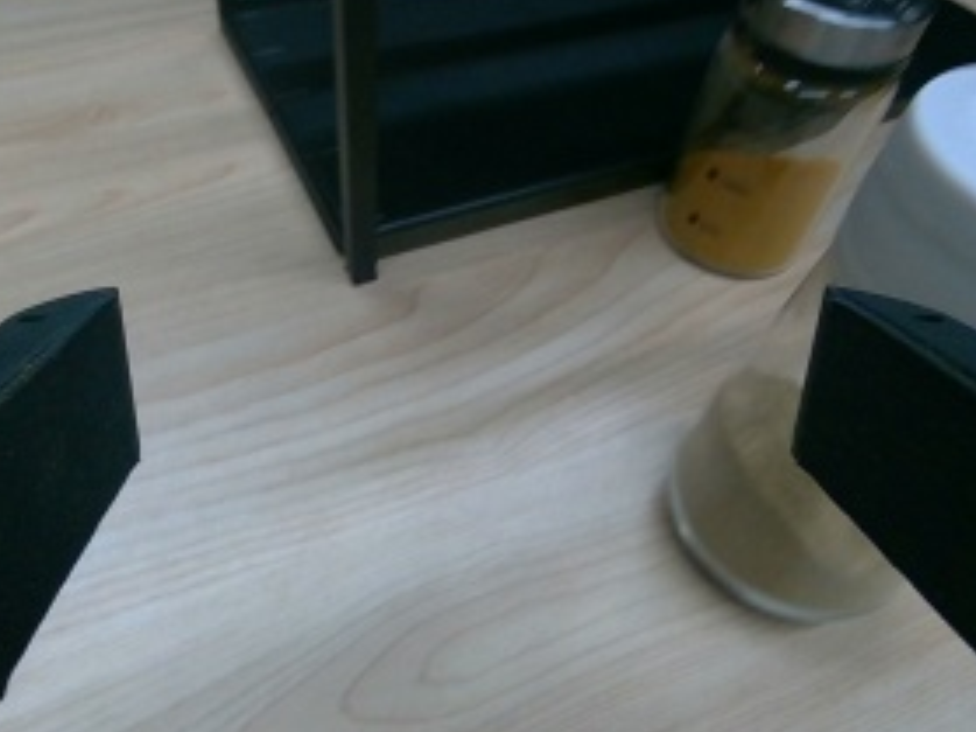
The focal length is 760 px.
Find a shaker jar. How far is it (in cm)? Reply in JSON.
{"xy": [820, 40], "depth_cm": 21.1}
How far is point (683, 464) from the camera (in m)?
0.208
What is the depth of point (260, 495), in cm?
21.1
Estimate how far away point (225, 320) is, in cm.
25.3
